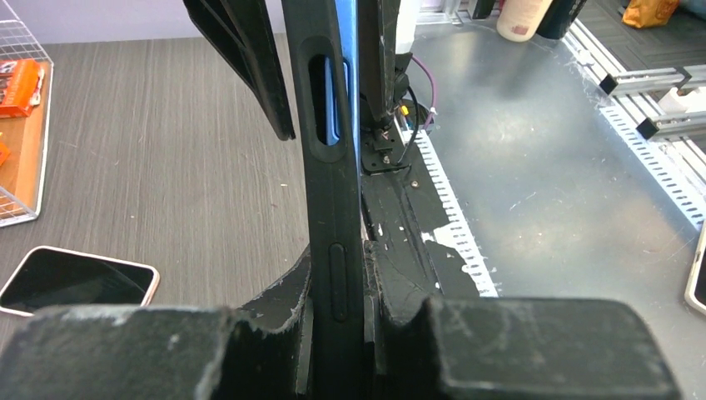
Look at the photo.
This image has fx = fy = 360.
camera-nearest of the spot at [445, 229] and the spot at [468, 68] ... spot at [445, 229]
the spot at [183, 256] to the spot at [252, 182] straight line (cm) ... 13
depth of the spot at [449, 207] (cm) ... 50
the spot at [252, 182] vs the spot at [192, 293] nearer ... spot at [192, 293]
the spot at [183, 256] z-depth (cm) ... 43
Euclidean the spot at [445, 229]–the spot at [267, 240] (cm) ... 23
